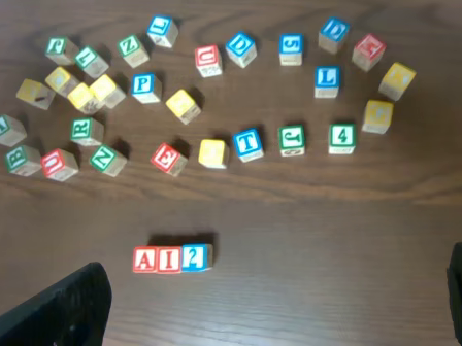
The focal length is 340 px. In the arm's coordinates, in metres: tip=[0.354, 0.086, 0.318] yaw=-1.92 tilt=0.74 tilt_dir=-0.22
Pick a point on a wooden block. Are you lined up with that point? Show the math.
Wooden block: pixel (59, 161)
Where the gripper would land if it went straight down: (299, 268)
Gap right in the picture ≈ -0.316 m
Gap up in the picture ≈ 0.133 m
Picture right, in the arm's axes = (cos(yaw), sin(yaw)) = (cos(-1.92), sin(-1.92)) = (-0.342, -0.940)
Picture up, in the arm's axes = (-sin(yaw), cos(yaw)) = (0.940, -0.342)
Move = gap right × picture right + gap up × picture up = -0.316 × (-0.342, -0.940) + 0.133 × (0.940, -0.342) = (0.233, 0.252) m
Goal = tip + move = (0.354, 0.086) + (0.233, 0.252) = (0.587, 0.338) m
Length of the move = √(0.233² + 0.252²) = 0.343 m
Lined up (within 0.02 m)? 0.343 ≥ 0.02, so no
